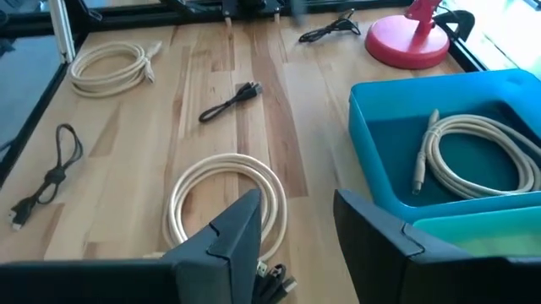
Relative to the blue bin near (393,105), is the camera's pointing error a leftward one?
yes
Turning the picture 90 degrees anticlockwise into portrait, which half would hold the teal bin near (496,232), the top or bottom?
top
